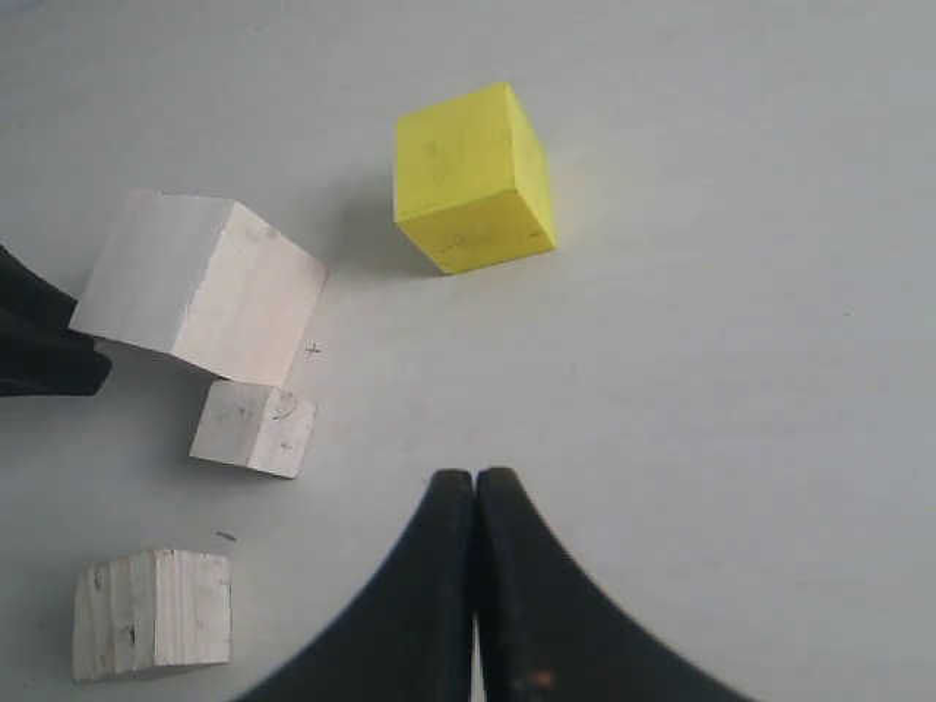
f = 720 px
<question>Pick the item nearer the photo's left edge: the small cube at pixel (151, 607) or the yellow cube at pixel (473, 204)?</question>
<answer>The small cube</answer>
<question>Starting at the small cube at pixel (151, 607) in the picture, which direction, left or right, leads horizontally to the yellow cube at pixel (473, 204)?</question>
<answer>Right</answer>
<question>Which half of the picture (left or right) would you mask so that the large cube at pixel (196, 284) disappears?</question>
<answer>Left</answer>
